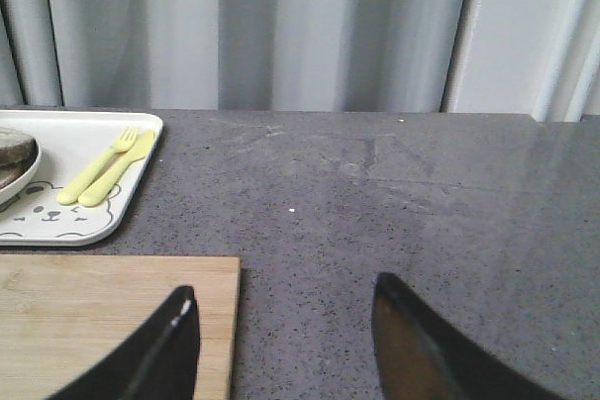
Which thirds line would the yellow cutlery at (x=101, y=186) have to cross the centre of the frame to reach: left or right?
right
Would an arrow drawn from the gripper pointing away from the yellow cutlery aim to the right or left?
right
